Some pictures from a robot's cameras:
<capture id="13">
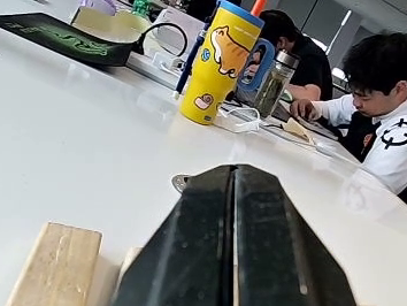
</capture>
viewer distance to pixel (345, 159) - 94.1 cm
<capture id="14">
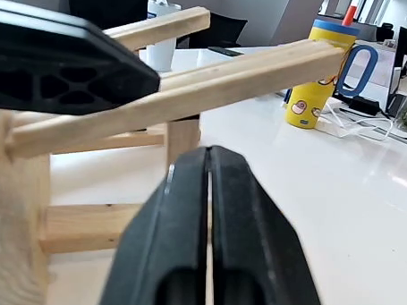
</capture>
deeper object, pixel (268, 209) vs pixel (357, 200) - Pixel (357, 200)
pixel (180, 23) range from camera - 24.2 cm
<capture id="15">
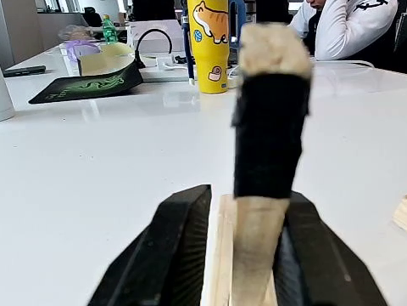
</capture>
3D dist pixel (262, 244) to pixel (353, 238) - 15.0 cm
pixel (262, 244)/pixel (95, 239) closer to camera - Pixel (262, 244)
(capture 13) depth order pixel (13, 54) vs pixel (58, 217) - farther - Pixel (13, 54)
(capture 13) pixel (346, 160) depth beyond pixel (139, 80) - 21.4 cm
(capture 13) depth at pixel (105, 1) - 114.8 cm
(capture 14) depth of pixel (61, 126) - 12.1 cm
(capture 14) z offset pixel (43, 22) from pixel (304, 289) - 2.6 cm
